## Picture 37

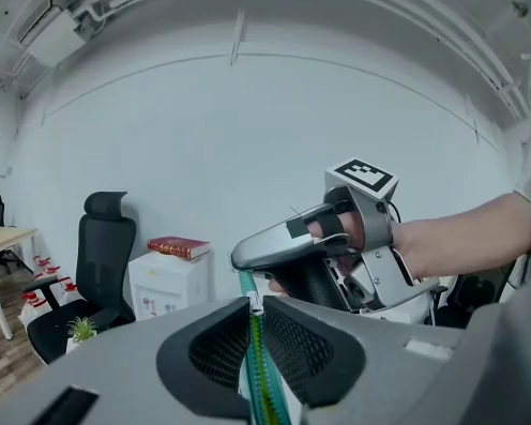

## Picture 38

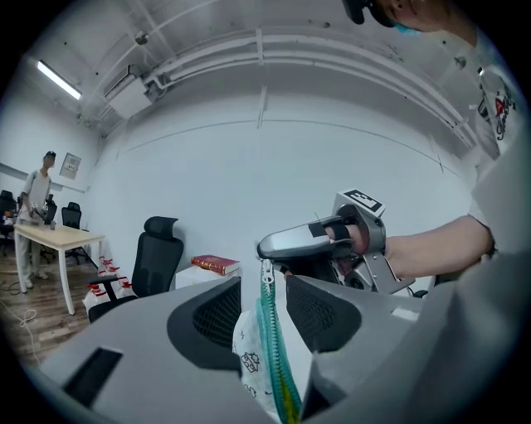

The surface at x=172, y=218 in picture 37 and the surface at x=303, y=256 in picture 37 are 93.5 cm apart.
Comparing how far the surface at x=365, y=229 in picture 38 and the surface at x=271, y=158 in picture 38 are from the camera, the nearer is the surface at x=365, y=229 in picture 38.
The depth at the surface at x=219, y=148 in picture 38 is 105.9 cm.
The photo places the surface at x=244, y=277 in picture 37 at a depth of 14.9 cm.
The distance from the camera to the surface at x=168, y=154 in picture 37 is 87.3 cm.
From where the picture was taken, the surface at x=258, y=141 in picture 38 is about 102.3 cm away.
